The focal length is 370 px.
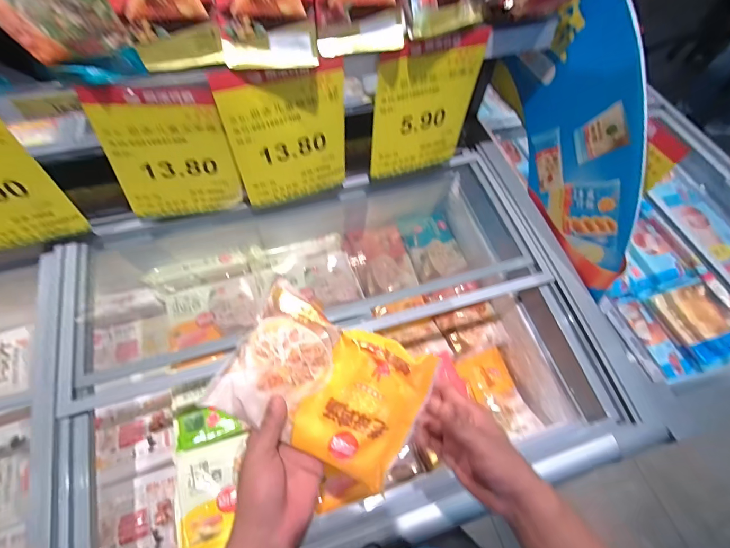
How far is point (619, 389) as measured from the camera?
2.314ft

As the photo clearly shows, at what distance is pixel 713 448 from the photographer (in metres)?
1.433

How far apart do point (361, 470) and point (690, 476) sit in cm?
172.5

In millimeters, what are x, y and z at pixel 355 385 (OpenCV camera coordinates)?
(-10, 117, 394)

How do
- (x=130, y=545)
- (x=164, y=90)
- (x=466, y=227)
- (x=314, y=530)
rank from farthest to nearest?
(x=466, y=227) > (x=130, y=545) > (x=314, y=530) > (x=164, y=90)

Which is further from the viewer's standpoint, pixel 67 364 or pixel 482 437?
pixel 67 364

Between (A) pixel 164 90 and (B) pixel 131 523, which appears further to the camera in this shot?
(B) pixel 131 523

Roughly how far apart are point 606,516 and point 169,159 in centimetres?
183.8

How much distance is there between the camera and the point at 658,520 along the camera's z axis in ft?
4.292

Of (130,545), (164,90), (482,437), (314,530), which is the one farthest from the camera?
(130,545)

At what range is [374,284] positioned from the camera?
0.992m

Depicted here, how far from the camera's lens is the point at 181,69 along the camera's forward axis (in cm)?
54.7

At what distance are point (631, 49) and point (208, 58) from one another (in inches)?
25.79

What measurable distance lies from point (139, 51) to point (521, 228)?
76.6 cm

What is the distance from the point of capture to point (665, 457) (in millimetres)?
1449

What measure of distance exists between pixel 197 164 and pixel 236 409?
491mm

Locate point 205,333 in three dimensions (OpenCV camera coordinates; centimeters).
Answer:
(-40.3, 14.9, 94.0)

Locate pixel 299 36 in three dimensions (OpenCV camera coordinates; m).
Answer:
(-0.096, -0.348, 0.546)

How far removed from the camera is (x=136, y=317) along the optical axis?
1008 mm

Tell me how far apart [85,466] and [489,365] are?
0.847 metres

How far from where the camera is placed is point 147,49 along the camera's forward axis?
532 mm

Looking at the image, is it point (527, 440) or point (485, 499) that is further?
point (527, 440)

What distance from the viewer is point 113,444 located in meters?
0.875
